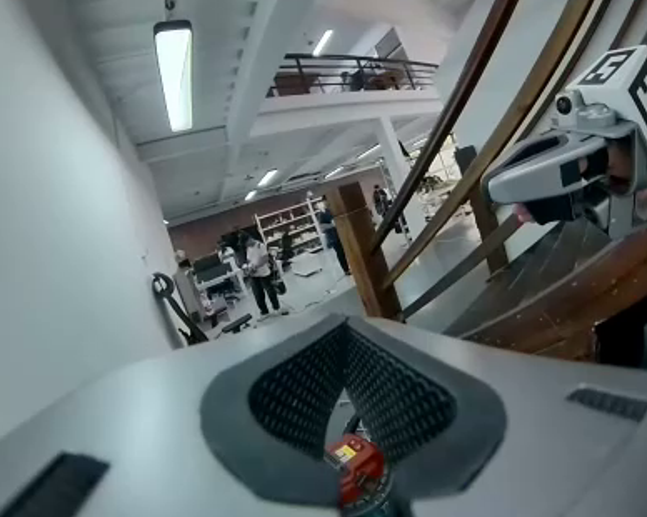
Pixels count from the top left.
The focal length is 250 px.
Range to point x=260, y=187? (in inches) 205.1in.
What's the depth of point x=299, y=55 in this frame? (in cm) 311.8cm.
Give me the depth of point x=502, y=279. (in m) 1.660m.
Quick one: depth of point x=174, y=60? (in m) 0.964m.
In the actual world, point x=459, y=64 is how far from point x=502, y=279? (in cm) 183.5cm.
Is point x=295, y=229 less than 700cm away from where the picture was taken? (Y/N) Y.
